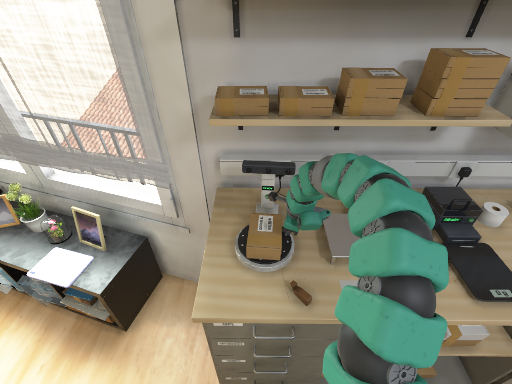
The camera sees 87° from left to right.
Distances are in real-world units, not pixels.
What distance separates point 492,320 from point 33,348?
213.4 cm

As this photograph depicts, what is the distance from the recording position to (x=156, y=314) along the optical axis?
1.66 m

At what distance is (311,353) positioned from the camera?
37.99 inches

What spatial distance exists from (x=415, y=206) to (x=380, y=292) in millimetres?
126

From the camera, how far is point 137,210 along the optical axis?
150.7cm

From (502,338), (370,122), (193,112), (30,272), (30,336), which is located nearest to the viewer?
(370,122)

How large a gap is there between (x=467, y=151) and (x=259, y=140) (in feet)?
2.83

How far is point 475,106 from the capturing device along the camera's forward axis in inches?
31.17

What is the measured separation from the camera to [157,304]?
1710 millimetres

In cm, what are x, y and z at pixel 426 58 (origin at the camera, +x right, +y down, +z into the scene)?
(56.5, -44.2, 88.6)

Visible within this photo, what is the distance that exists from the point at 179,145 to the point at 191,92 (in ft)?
0.80

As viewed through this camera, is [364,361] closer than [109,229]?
Yes

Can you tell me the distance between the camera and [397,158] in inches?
43.09

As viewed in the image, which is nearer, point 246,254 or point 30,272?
point 246,254

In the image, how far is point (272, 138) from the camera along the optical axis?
3.542 feet

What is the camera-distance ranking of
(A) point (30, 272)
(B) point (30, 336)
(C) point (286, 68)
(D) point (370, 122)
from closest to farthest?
(D) point (370, 122) → (C) point (286, 68) → (A) point (30, 272) → (B) point (30, 336)

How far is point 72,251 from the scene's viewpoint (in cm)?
149.6

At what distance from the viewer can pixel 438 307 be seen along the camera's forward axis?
2.578 feet

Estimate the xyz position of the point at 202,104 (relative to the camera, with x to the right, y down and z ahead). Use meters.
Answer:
(-0.199, -0.325, 0.993)

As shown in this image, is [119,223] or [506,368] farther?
[119,223]

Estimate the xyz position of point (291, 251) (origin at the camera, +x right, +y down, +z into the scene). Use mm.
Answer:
(121, 203, 912)

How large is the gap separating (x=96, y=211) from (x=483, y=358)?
7.148 ft

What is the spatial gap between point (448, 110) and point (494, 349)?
98.5cm
